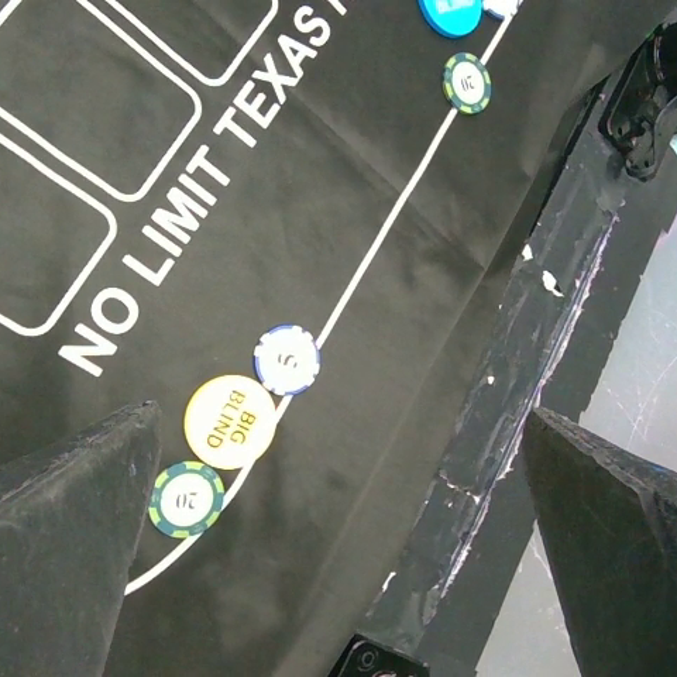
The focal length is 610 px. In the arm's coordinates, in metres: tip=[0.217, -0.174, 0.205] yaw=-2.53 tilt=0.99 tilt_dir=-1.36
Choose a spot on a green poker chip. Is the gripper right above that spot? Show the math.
Green poker chip: at (186, 492)
Spot straight below the gripper: (156, 378)
Offset right in the picture: about 0.016 m
Offset up in the picture: about -0.061 m
Picture right, in the arm's axes = (cos(yaw), sin(yaw)) = (cos(-2.53), sin(-2.53)) = (-0.819, -0.574)
Picture up, in the arm's axes = (-sin(yaw), cos(yaw)) = (0.574, -0.819)
Move = offset right * picture right + offset up * picture up = 0.016 * (-0.819, -0.574) + (-0.061) * (0.574, -0.819) = (-0.048, 0.041) m
New position = tip + move = (0.217, -0.174) + (-0.048, 0.041) = (0.169, -0.133) m
Distance to move = sqrt((-0.048)^2 + 0.041^2) = 0.063 m
Lined up (within 0.02 m)? 0.063 >= 0.02, so no
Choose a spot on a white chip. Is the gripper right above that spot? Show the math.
White chip: at (287, 358)
Spot straight below the gripper: (156, 378)
Offset right in the picture: about 0.072 m
Offset up in the picture: about 0.009 m
Picture right, in the arm's axes = (cos(yaw), sin(yaw)) = (cos(-2.53), sin(-2.53)) = (-0.819, -0.574)
Picture up, in the arm's axes = (-sin(yaw), cos(yaw)) = (0.574, -0.819)
Move = offset right * picture right + offset up * picture up = 0.072 * (-0.819, -0.574) + 0.009 * (0.574, -0.819) = (-0.054, -0.049) m
New position = tip + move = (0.217, -0.174) + (-0.054, -0.049) = (0.163, -0.223) m
Distance to move = sqrt((-0.054)^2 + (-0.049)^2) = 0.073 m
Lined up (within 0.02 m)? 0.073 >= 0.02, so no
